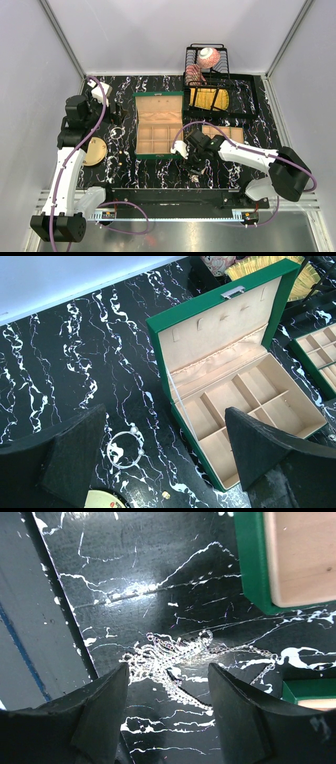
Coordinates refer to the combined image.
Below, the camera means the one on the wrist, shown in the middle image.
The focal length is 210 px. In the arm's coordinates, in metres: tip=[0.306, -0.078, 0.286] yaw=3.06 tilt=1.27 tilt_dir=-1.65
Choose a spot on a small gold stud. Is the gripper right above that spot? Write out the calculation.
Small gold stud: pixel (166, 495)
Going straight down, the gripper lands at: (168, 449)
Offset right in the image ≈ -0.001 m
Offset up in the image ≈ -0.081 m
Image right, in the arm's axes = (cos(yaw), sin(yaw)) = (cos(3.06), sin(3.06)) = (-0.997, 0.082)
Image up, in the arm's axes = (-sin(yaw), cos(yaw)) = (-0.082, -0.997)
Move = offset right * image right + offset up * image up = -0.001 * (-0.997, 0.082) + (-0.081) * (-0.082, -0.997) = (0.008, 0.081) m
New position = tip + move = (0.306, -0.078) + (0.008, 0.081) = (0.314, 0.003) m
Length of the move = sqrt(0.008^2 + 0.081^2) = 0.081 m
Lined up (within 0.02 m)? 0.081 >= 0.02, so no
